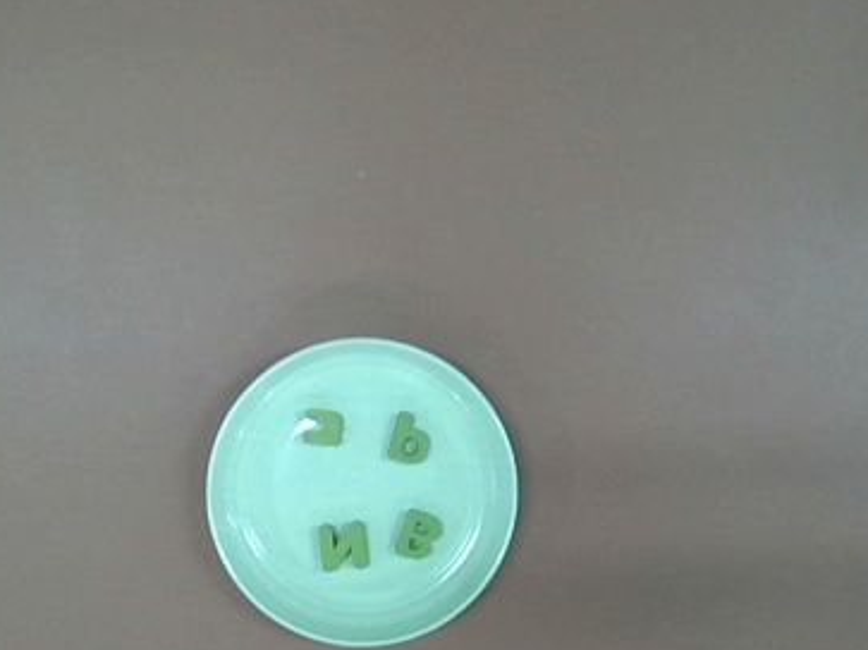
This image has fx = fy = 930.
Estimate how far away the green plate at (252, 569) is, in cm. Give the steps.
Physical size ≈ 20.2 cm
Edges: (206, 492), (520, 492)
Size in the image = 520 − 206 = 314 px
Distance from the camera = focal length × physical size ÷ size in the image = 930 × 20.2 ÷ 314 = 59.8 cm
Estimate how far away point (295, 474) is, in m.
0.61
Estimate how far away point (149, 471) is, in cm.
61.5
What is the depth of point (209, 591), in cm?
62.4
